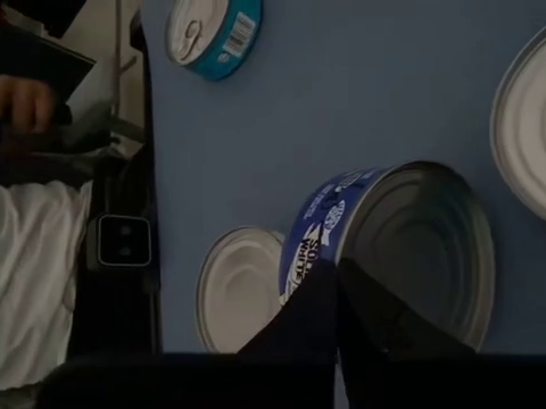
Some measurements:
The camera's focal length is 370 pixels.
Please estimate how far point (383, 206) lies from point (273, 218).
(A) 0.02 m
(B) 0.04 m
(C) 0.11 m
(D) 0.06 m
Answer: C
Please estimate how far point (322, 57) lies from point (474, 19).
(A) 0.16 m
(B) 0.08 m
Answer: B
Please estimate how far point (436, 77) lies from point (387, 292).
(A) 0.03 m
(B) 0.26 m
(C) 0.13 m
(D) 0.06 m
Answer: C
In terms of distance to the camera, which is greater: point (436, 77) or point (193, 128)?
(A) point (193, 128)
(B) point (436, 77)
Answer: A
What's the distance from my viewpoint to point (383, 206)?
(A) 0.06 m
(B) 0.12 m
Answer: B
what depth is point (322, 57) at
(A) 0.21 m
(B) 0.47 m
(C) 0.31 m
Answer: A
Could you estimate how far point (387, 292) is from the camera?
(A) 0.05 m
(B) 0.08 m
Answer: B
